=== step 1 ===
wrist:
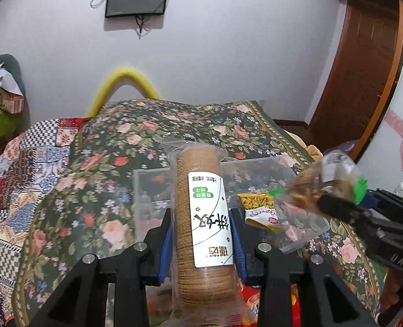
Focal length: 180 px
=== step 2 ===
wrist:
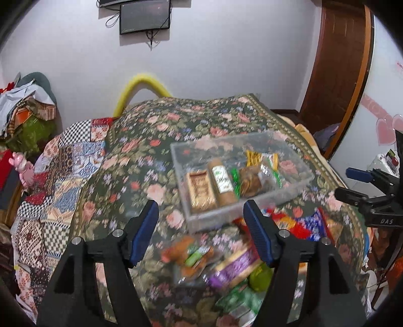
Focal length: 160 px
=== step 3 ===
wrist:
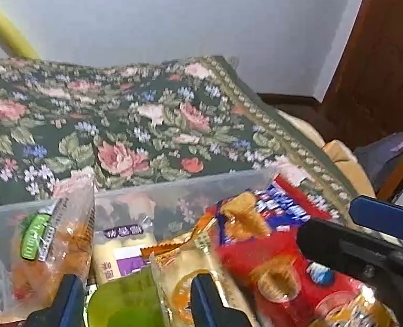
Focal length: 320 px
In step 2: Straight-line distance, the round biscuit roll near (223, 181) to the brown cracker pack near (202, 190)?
roughly 5.5 cm
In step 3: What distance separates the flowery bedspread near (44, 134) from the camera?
roughly 31.6 cm
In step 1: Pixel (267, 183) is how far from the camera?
roughly 34.5 cm
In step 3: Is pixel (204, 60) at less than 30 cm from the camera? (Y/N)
N
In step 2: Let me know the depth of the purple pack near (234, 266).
roughly 18.3 cm
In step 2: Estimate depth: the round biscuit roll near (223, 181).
roughly 28.4 cm
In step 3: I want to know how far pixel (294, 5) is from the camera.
roughly 167.1 cm
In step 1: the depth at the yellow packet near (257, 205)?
roughly 27.2 cm
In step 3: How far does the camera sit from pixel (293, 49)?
roughly 190.6 cm
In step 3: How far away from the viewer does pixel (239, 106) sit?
roughly 54.1 cm
